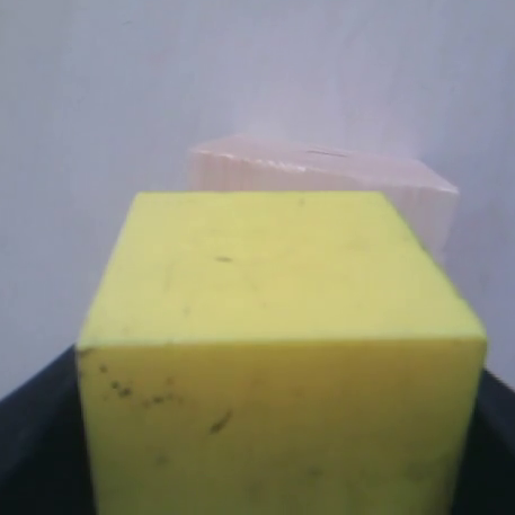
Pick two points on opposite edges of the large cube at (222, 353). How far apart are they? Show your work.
Real size ≈ 5.0 cm
Opposite edges: (78, 353), (484, 353)
Size in pixels = 484 - 78 = 406 px
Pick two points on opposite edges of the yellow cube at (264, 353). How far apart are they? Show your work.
Real size ≈ 5.1 cm
Opposite edges: (77, 353), (486, 353)
Size in pixels = 486 - 77 = 409 px
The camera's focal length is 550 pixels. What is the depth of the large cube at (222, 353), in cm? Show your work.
Depth = focal length · real size / size in pixels = 550 · 5.0 / 406 = 6.8 cm
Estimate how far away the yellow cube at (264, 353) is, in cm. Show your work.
Depth = focal length · real size / size in pixels = 550 · 5.1 / 409 = 6.9 cm
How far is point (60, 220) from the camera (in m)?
0.25
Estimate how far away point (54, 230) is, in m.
0.25
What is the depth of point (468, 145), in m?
0.23
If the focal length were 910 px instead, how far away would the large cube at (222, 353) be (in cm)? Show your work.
Depth = focal length · real size / size in pixels = 910 · 5.0 / 406 = 11.2 cm
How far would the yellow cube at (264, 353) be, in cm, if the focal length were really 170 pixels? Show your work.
Depth = focal length · real size / size in pixels = 170 · 5.1 / 409 = 2.1 cm
